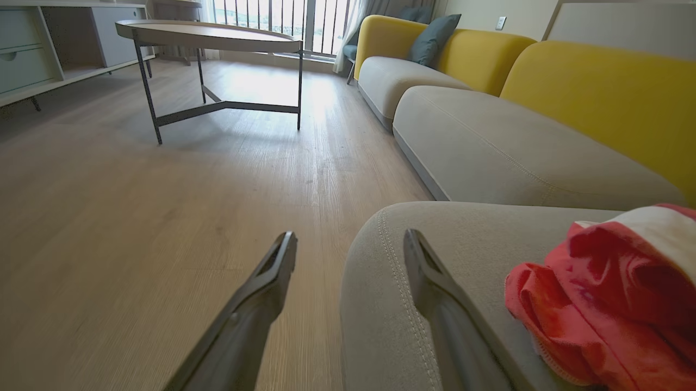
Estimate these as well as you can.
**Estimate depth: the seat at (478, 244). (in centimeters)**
31.7

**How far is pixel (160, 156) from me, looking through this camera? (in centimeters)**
112.6

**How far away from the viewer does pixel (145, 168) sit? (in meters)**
1.035

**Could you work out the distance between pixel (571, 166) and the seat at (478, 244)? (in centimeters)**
47.3

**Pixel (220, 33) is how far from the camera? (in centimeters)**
109.8

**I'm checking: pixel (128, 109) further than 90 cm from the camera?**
Yes.

